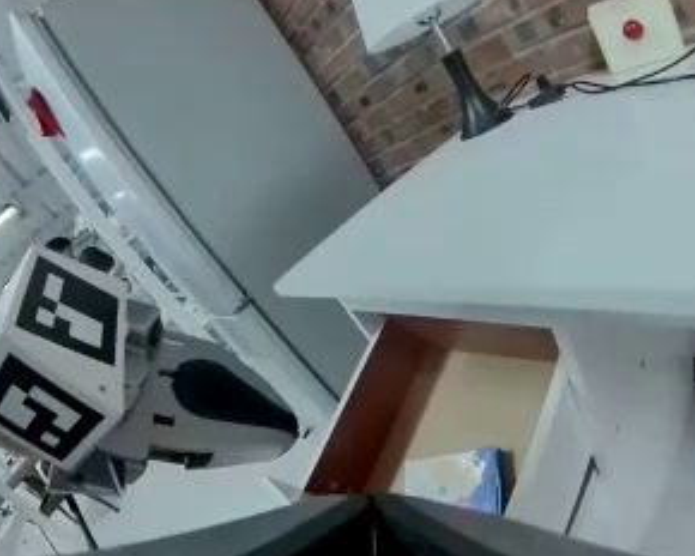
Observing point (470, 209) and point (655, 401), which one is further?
point (655, 401)

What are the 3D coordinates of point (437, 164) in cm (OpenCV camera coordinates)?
(13.4, -17.5, 53.5)

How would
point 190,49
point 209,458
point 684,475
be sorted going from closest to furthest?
point 209,458 < point 684,475 < point 190,49

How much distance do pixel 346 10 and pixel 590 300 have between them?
3.083 ft

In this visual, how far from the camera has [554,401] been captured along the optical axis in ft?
0.86

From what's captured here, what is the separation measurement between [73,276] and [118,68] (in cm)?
77.2

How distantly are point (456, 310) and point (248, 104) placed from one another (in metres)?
0.77

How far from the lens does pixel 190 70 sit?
76.9cm

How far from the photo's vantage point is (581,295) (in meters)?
0.14

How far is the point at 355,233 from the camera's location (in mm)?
460

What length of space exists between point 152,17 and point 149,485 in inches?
96.01

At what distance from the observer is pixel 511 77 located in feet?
2.12

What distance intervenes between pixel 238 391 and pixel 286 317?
61.3 centimetres

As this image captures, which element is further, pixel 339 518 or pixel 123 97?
pixel 123 97

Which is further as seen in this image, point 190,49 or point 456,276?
point 190,49

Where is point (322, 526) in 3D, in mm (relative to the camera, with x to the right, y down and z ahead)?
(-7, 59, 75)

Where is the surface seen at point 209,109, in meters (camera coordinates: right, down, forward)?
(-0.318, -0.391, 0.792)

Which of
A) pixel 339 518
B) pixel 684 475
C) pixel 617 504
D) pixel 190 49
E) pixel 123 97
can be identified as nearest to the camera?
pixel 339 518

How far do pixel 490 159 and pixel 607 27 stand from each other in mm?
301

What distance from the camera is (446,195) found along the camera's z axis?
1.220 feet

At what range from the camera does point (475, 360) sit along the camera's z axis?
0.48m

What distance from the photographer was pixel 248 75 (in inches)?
33.19

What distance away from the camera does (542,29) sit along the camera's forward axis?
54.2cm
